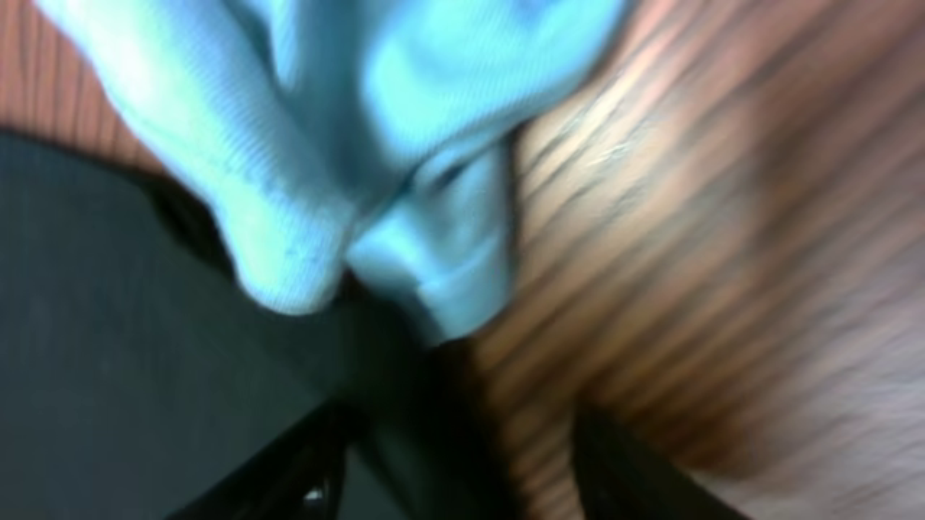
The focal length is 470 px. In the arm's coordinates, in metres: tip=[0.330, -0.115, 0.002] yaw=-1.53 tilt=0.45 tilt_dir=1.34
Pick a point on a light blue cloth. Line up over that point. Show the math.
Light blue cloth: at (383, 145)
Spot straight below the gripper: (467, 416)
Gap right in the image ~ -0.011 m
Gap up in the image ~ 0.056 m
Image right, in the arm's axes = (cos(yaw), sin(yaw)) = (cos(-1.53), sin(-1.53)) = (0.041, -0.999)
Image up, in the arm's axes = (-sin(yaw), cos(yaw)) = (0.999, 0.041)
Move = gap right * image right + gap up * image up = -0.011 * (0.041, -0.999) + 0.056 * (0.999, 0.041) = (0.055, 0.013) m
Target = tip + move = (0.330, -0.115) + (0.055, 0.013) = (0.385, -0.102) m
Distance to move = sqrt(0.055**2 + 0.013**2) = 0.057 m
Already lined up (within 0.02 m)? 0.057 >= 0.02, so no
